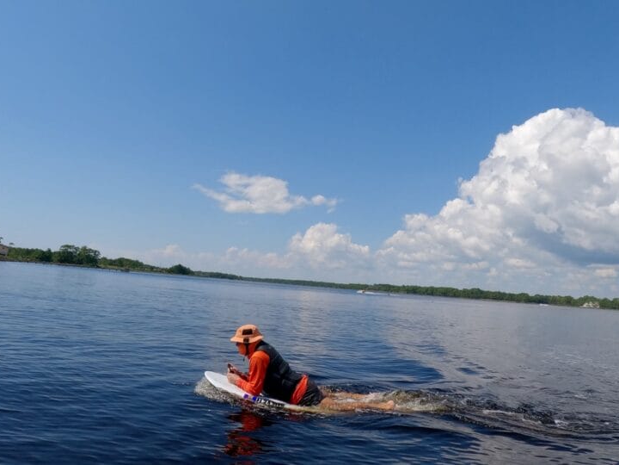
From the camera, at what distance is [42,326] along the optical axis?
85.5 ft

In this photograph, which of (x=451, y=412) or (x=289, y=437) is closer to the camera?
(x=289, y=437)

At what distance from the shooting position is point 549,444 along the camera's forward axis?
40.2ft

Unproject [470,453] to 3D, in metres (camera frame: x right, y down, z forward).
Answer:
(3.86, 5.29, 11.20)

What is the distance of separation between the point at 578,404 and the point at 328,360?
11511mm

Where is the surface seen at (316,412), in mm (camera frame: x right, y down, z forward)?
(224, 5234, 13713)

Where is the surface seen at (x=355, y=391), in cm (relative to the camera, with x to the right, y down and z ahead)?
(173, 592, 1757)

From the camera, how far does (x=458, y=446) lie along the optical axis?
460 inches

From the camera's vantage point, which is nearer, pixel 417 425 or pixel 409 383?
pixel 417 425

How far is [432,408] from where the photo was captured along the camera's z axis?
15.1 metres

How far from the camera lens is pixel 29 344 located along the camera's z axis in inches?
813

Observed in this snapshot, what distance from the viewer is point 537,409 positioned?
53.5 ft

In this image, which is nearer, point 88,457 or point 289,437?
point 88,457

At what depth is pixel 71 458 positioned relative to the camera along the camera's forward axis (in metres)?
9.17

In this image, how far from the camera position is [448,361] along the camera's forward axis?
2765 cm

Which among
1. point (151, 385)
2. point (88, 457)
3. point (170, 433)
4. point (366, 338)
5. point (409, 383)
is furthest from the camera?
point (366, 338)

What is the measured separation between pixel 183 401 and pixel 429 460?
728 centimetres

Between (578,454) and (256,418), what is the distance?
8.29 m

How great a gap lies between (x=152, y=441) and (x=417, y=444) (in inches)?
247

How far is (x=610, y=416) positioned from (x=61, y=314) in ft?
105

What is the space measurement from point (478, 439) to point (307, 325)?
103ft

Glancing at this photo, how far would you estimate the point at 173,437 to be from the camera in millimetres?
10864

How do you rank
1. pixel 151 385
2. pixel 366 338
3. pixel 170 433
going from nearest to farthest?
pixel 170 433 < pixel 151 385 < pixel 366 338
